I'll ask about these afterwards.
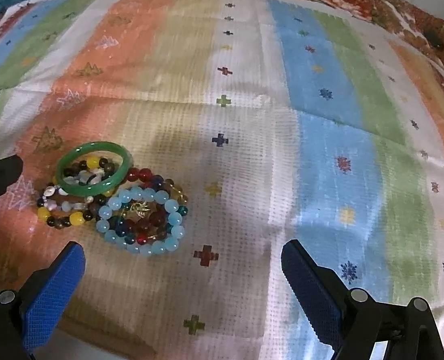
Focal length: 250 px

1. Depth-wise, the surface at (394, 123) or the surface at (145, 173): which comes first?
surface at (145, 173)
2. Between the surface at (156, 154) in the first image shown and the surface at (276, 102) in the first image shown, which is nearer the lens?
surface at (156, 154) in the first image shown
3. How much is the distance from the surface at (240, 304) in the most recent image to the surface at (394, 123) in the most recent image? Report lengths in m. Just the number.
0.335
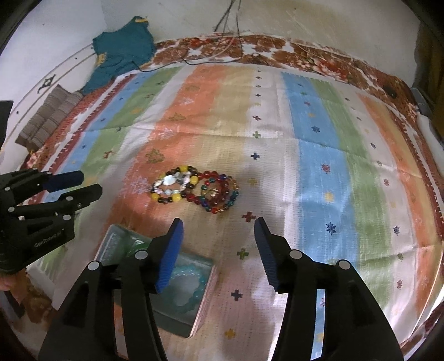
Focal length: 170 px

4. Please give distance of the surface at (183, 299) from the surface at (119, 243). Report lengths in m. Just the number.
0.114
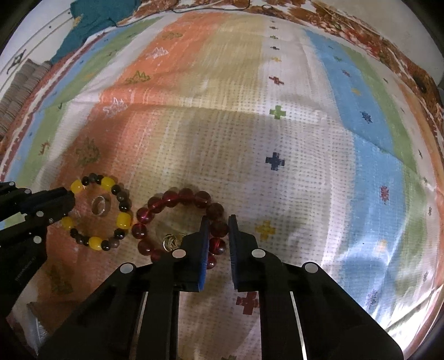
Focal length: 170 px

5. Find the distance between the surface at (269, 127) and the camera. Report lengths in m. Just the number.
0.147
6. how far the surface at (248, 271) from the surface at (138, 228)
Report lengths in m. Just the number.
0.090
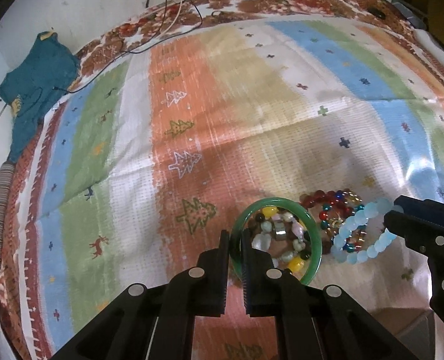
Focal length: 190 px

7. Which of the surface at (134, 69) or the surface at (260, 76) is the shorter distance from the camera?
surface at (260, 76)
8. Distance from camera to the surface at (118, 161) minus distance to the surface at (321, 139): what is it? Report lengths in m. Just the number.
0.037
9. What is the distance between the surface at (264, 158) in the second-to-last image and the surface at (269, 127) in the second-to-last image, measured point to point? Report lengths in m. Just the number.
0.033
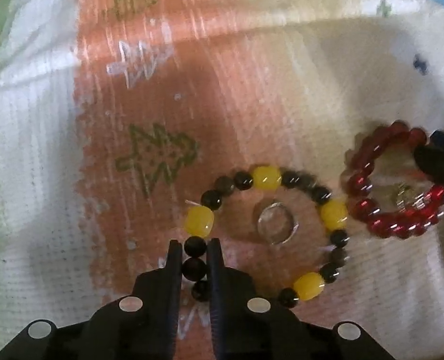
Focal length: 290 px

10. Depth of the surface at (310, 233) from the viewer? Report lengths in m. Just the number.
0.137
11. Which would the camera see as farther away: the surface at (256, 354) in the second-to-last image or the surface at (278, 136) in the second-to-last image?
surface at (278, 136) in the second-to-last image
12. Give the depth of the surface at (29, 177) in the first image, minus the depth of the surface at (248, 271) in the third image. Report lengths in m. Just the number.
0.127
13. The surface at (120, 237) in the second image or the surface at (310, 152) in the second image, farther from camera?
surface at (310, 152) in the second image
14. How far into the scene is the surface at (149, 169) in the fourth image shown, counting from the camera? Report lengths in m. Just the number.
0.225
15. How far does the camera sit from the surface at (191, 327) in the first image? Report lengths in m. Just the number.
0.161
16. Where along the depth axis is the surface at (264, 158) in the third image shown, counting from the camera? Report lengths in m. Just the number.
0.137
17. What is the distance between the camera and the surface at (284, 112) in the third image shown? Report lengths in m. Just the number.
0.152
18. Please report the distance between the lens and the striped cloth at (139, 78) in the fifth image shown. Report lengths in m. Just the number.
0.156
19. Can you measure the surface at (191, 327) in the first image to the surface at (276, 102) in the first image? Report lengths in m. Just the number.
0.250
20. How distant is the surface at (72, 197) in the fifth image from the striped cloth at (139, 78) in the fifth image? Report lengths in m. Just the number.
0.077
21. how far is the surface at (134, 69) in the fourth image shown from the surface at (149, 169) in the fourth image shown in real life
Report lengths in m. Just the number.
0.303
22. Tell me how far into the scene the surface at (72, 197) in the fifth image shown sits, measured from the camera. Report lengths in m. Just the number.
0.134
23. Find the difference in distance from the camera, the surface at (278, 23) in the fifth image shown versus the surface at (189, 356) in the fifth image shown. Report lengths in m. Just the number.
0.055
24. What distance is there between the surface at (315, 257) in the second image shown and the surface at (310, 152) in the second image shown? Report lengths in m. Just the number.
0.194
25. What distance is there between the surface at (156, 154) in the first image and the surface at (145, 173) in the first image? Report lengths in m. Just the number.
0.024
